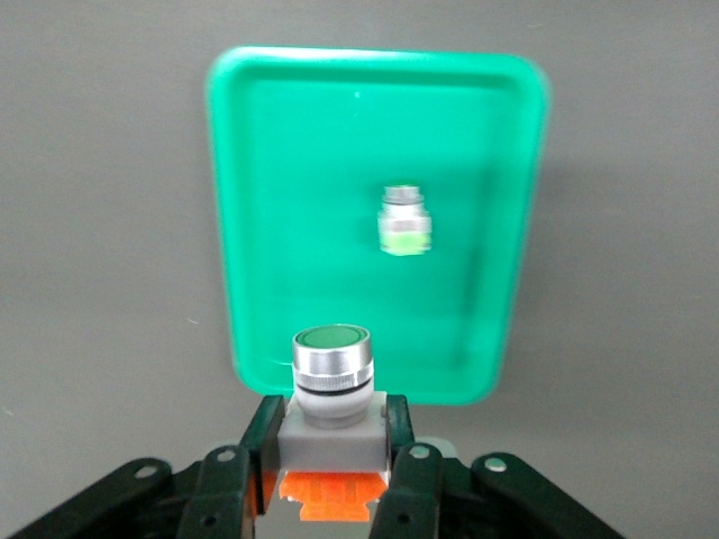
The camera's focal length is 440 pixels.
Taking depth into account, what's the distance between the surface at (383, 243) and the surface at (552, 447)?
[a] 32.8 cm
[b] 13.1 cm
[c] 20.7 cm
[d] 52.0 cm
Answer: a
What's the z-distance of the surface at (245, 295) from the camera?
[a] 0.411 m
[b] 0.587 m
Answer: a
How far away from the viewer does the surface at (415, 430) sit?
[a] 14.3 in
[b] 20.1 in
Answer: b
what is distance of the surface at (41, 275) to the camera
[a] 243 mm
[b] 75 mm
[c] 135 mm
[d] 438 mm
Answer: d
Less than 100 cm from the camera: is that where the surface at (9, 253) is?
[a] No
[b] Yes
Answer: b
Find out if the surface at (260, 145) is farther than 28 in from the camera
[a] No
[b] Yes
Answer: a
